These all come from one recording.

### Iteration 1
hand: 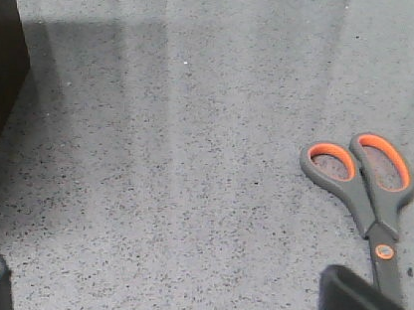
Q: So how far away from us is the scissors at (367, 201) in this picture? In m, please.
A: It's 0.347m away.
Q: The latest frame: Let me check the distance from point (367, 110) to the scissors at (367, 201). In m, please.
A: Around 0.123m.

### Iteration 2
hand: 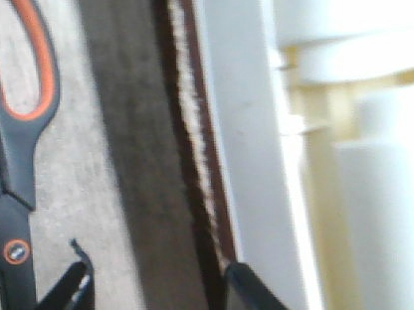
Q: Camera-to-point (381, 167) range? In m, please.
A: Maybe 0.138m.
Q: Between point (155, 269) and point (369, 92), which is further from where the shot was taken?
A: Point (155, 269), by depth.
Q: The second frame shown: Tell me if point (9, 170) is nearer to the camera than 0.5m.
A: Yes
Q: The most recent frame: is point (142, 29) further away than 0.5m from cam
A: No
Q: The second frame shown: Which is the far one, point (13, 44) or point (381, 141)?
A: Point (13, 44) lies farther out.
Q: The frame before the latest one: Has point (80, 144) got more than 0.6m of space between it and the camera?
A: No
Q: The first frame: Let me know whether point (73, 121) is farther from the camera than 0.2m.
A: Yes
